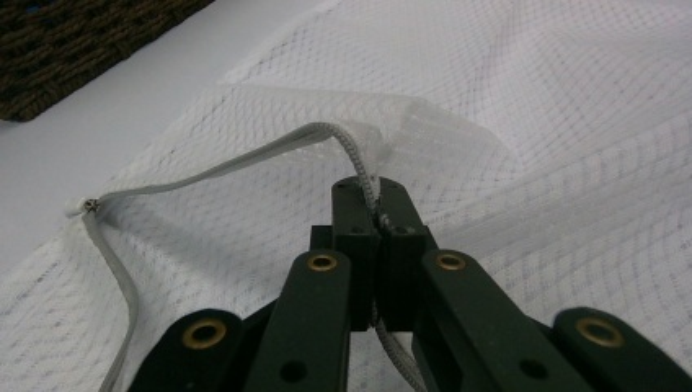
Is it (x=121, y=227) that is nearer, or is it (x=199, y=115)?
(x=121, y=227)

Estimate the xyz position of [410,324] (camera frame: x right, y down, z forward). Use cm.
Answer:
(1.5, 3.0, 8.2)

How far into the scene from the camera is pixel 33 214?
179 millimetres

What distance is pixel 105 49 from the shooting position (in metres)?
0.246

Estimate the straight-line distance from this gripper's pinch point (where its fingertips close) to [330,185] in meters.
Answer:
0.060

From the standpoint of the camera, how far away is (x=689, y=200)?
147 mm

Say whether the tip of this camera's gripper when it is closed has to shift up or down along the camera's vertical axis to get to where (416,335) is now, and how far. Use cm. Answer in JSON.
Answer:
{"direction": "down", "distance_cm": 2.4}

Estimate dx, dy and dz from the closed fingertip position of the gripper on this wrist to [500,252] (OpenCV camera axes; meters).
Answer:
(0.051, 0.015, 0.024)

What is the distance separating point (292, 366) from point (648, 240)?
0.509ft

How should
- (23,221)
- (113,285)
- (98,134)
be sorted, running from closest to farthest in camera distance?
(113,285) < (23,221) < (98,134)

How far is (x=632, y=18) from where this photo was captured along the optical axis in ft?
0.767

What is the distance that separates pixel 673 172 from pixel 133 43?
33.5 centimetres

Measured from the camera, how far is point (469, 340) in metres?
0.054

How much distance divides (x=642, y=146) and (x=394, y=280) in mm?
155

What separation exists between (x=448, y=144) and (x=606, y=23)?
160 millimetres

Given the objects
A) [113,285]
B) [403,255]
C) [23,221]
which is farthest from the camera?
[23,221]

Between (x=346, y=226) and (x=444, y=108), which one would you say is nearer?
(x=346, y=226)

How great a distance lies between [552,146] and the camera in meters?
0.176

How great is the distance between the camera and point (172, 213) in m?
0.170

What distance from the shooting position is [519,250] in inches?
5.62

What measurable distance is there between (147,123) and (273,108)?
7.8 cm

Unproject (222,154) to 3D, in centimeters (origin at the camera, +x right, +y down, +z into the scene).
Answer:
(-6.6, -2.2, 19.2)

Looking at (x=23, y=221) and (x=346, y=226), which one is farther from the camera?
(x=23, y=221)

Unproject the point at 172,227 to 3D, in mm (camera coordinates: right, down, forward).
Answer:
(-80, 15, 164)

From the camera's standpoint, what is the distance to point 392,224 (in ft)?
0.270

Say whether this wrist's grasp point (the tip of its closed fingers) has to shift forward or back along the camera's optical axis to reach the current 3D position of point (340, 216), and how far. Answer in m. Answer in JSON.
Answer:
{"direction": "back", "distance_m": 0.025}

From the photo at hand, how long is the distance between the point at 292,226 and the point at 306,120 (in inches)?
2.76
